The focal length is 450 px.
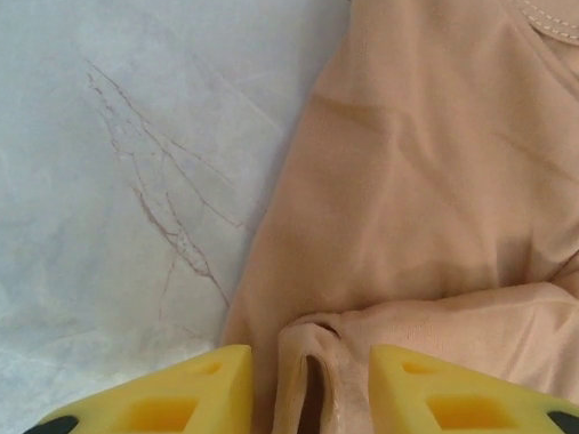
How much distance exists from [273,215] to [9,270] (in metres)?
0.053

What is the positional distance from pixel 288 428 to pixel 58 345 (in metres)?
0.050

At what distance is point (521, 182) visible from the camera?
118 millimetres

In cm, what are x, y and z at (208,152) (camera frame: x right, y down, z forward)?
(-1.7, -1.4, 9.4)

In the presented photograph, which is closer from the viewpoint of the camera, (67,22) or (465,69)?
(67,22)

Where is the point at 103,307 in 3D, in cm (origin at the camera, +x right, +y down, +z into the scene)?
(-3.8, 1.9, 9.4)

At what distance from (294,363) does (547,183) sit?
0.084 m

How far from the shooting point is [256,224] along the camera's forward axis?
0.100 metres

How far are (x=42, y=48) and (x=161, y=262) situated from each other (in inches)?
1.83

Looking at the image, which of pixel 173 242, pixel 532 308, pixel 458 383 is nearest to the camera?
pixel 458 383

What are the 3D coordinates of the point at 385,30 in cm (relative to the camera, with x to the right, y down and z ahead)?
(2.1, -4.1, 9.6)

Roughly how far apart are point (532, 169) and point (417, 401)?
0.079 m

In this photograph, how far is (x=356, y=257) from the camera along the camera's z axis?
104 millimetres

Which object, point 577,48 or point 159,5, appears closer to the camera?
point 159,5

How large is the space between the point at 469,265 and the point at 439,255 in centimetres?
1.0

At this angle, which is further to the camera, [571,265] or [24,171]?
[571,265]

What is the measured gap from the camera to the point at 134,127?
0.089 m

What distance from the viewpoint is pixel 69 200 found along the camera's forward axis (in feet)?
0.291

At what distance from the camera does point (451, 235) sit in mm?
112

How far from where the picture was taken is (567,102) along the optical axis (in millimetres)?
112

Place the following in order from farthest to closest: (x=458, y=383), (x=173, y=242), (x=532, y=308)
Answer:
(x=532, y=308) > (x=173, y=242) > (x=458, y=383)

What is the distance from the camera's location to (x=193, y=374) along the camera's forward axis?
78 millimetres

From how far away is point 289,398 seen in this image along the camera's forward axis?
9.6 centimetres
